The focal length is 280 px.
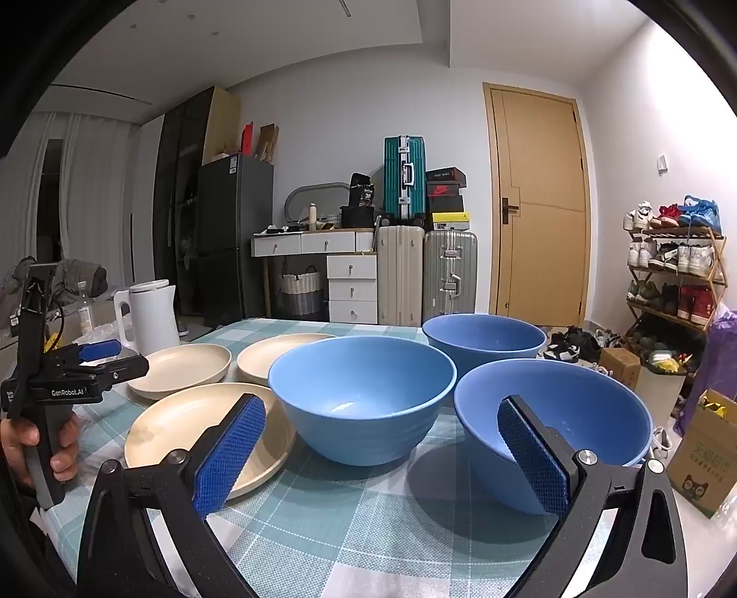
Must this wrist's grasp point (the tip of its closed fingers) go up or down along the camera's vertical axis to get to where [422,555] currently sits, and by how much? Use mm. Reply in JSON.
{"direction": "down", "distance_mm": 152}

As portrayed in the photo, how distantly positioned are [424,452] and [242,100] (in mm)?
4029

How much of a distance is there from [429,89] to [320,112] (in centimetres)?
118.5

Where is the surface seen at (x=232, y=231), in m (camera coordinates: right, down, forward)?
(-1.367, -0.800, 2.249)

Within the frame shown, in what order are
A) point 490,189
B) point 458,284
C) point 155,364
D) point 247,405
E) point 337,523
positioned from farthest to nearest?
point 490,189, point 458,284, point 155,364, point 337,523, point 247,405

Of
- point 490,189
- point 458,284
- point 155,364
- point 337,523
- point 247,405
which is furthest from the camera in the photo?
point 490,189

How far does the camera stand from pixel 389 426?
0.681 ft

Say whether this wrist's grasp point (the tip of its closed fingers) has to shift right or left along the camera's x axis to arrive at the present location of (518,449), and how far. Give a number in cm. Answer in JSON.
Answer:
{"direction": "right", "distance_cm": 4.9}

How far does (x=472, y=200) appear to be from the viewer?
2.464 metres

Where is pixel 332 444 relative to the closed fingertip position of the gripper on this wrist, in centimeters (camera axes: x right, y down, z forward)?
(-4.3, 7.2, 9.5)

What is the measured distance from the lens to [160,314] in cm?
67.8

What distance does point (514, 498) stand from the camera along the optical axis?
0.167 meters

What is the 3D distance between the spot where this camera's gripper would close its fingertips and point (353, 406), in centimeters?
24.2

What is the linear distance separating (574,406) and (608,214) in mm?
3012

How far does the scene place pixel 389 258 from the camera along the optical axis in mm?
2066

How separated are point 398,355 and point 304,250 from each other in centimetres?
206.3

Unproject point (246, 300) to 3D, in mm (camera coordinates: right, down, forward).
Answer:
(-1270, -171, 2442)

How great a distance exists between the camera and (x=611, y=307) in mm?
2130

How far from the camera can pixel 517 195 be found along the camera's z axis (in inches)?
93.78

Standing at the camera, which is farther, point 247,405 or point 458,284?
point 458,284

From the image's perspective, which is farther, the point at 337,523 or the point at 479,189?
the point at 479,189

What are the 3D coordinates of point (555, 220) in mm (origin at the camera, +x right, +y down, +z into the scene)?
(1797, -1009, 2391)

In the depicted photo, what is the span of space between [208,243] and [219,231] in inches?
7.73

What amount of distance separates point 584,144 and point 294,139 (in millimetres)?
3253

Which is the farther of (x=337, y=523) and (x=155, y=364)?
(x=155, y=364)

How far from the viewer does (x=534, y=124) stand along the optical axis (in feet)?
6.985

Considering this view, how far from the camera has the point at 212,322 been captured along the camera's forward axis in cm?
260.4
